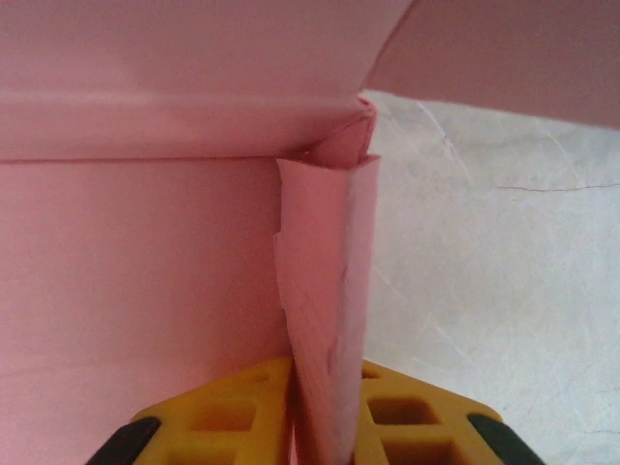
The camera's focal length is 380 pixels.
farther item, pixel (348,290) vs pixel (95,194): pixel (95,194)
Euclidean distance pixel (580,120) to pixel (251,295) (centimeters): 9.8
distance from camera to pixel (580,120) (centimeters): 10.1
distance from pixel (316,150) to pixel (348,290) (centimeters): 3.7
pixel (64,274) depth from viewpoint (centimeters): 7.9
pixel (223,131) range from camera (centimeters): 7.7
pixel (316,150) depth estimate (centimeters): 8.2
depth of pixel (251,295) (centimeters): 8.8
